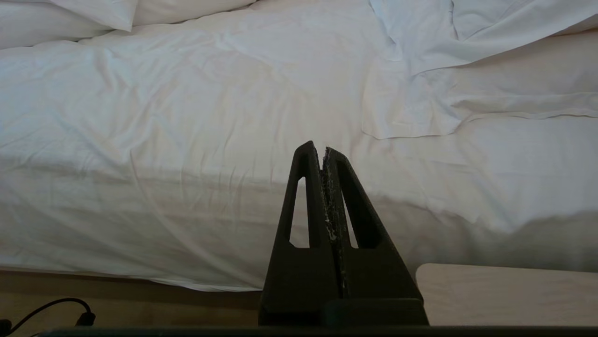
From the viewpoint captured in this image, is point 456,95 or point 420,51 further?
point 420,51

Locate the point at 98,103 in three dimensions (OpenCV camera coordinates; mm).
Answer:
(-281, -92, 422)

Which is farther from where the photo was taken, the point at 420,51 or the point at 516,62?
the point at 420,51

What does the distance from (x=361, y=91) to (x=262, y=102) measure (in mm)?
141

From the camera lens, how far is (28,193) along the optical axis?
1.283 ft

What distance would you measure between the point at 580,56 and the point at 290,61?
0.385m

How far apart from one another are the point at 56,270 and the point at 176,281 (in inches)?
8.13

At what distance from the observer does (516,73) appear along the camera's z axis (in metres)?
0.360

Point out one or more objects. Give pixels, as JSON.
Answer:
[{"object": "cable", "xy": [55, 302]}]

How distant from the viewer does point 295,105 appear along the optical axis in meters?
0.409

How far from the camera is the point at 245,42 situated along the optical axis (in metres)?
0.590

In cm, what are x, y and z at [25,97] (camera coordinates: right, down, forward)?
(-39.7, -10.5, 44.0)

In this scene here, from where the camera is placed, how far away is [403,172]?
34.7 centimetres

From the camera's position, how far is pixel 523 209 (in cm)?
32.4

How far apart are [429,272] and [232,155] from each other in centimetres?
25.3

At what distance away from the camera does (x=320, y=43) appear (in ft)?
1.897

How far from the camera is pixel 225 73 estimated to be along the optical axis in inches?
18.99

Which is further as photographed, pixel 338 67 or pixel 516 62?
pixel 338 67
